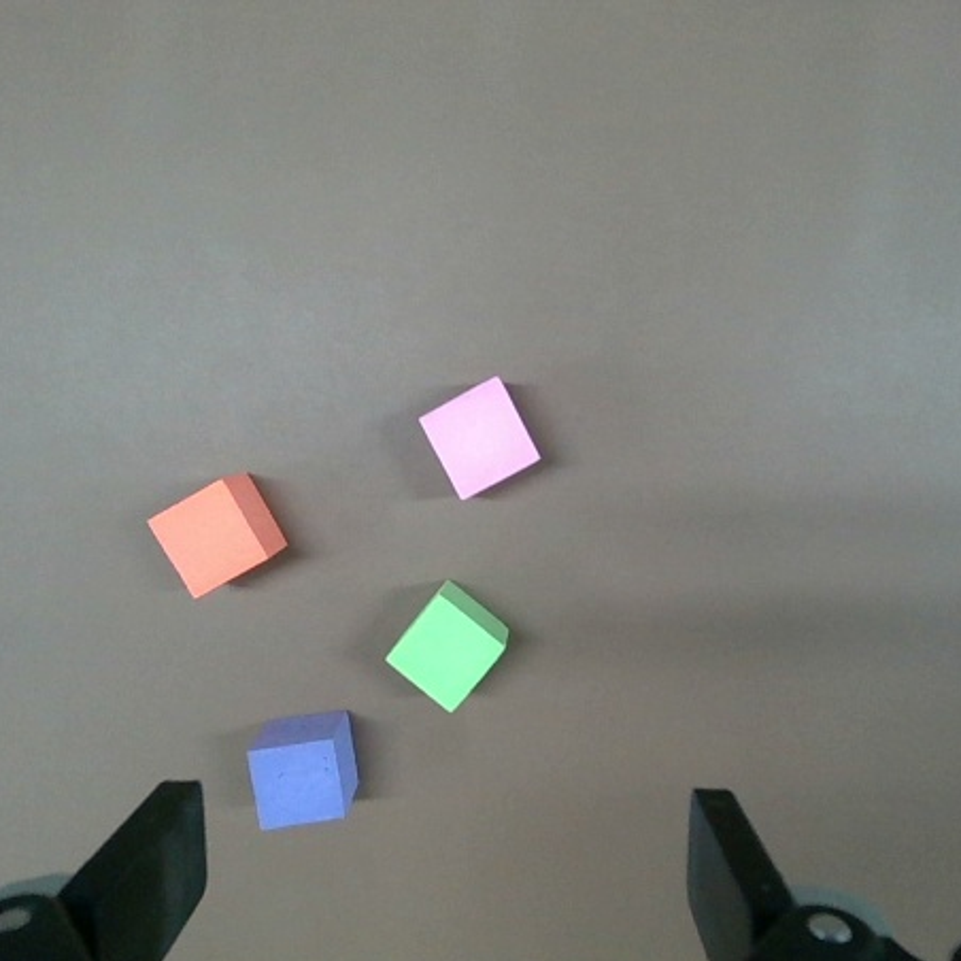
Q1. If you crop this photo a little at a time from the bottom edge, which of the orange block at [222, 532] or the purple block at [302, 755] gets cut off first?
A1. the purple block

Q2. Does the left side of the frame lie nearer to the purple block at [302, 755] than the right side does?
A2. yes

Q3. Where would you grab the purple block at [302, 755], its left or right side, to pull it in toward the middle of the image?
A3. right

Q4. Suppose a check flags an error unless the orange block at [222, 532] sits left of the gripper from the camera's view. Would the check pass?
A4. yes

